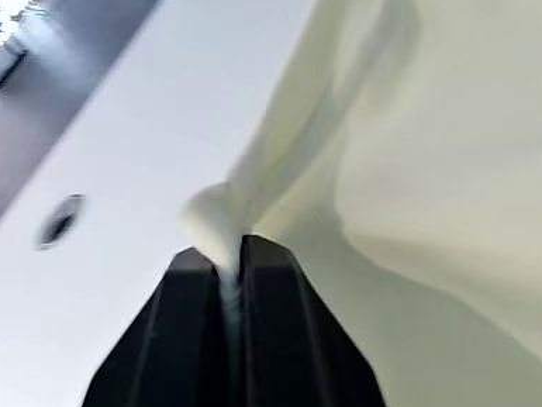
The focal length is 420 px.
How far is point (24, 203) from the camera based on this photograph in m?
0.53

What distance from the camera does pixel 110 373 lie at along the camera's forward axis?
0.06 metres

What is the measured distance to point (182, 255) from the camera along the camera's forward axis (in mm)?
77

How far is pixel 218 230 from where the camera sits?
0.268 feet

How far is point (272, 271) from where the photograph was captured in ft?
0.23

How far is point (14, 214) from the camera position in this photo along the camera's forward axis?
20.56 inches
